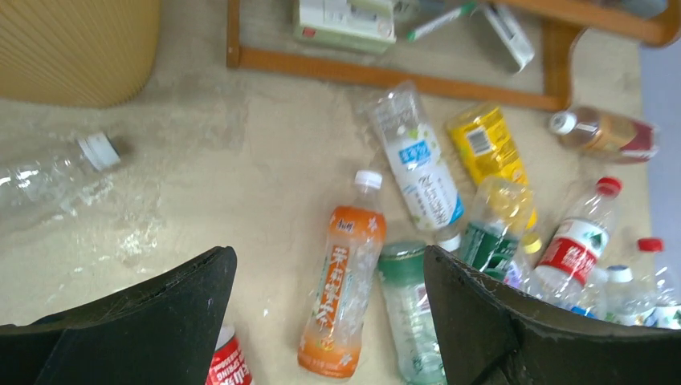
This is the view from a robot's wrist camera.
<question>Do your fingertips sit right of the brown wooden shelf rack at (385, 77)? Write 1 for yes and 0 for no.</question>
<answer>0</answer>
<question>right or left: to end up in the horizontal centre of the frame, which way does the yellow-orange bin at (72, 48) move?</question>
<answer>Right</answer>
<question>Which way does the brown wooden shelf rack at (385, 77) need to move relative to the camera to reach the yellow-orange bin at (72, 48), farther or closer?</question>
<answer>Closer</answer>
